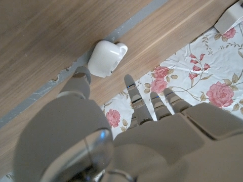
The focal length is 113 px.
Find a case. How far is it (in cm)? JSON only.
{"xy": [106, 58], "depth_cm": 16.1}
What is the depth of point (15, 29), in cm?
9.2
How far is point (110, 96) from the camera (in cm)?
39.7
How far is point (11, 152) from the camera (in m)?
0.31
